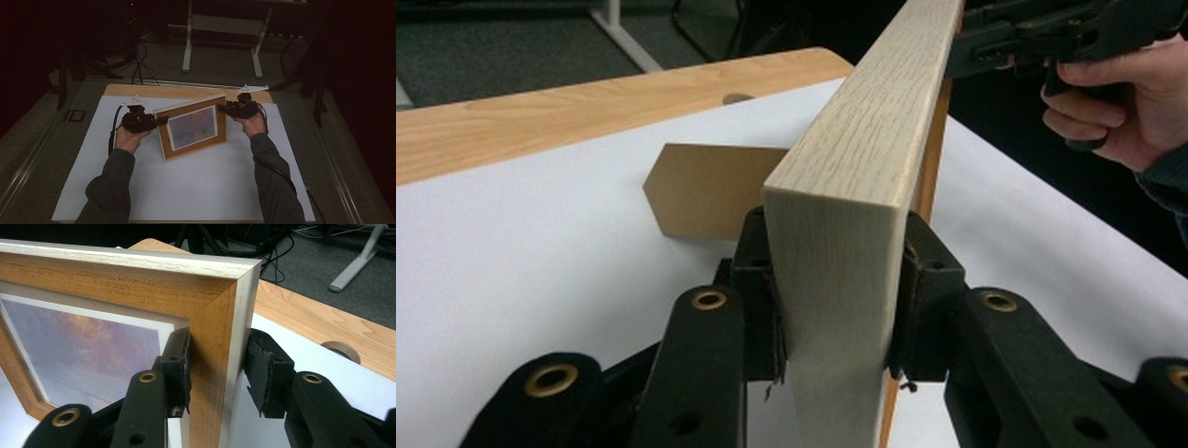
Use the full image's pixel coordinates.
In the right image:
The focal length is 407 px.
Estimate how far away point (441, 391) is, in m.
0.179
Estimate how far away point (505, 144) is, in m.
0.306
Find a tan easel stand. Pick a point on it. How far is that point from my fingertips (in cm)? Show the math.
Where the fingertips would meet: at (828, 231), depth ≈ 11.2 cm
Tan easel stand: at (709, 187), depth ≈ 26.0 cm
Forward = object depth − fingertip depth = 26.0 − 11.2 = 14.8 cm
Right of the fingertips ≈ -6.3 cm
Down from the fingertips ≈ -2.6 cm
Straight-line distance = √(forward² + right² + down²) = √(14.8² + (-6.3)² + (-2.6)²) = 16.3 cm
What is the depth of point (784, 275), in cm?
7.5
